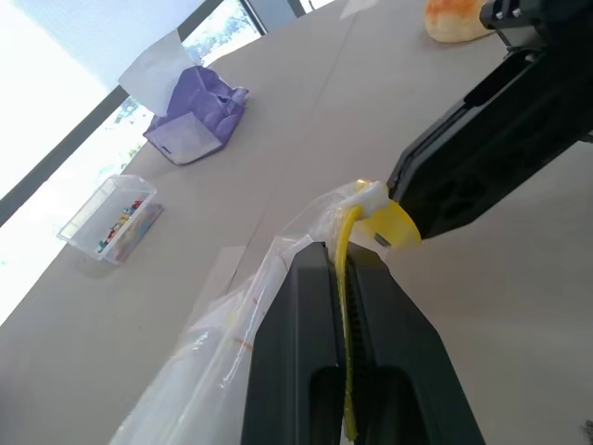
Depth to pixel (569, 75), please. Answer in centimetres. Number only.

9.6

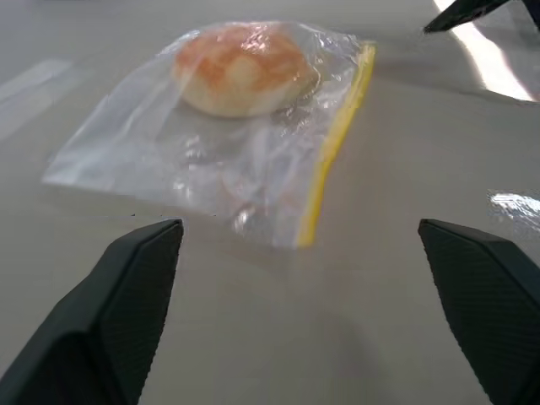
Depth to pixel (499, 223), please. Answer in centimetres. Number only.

16.0

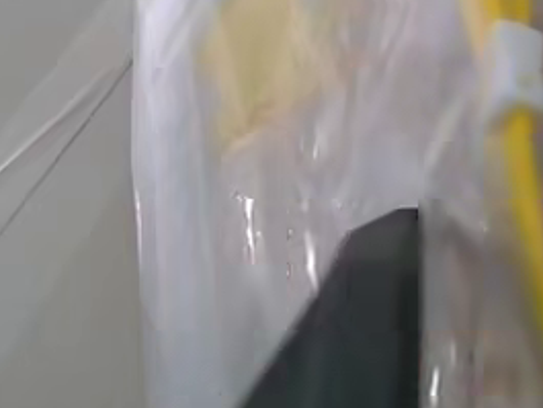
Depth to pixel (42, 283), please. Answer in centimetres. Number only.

23.7

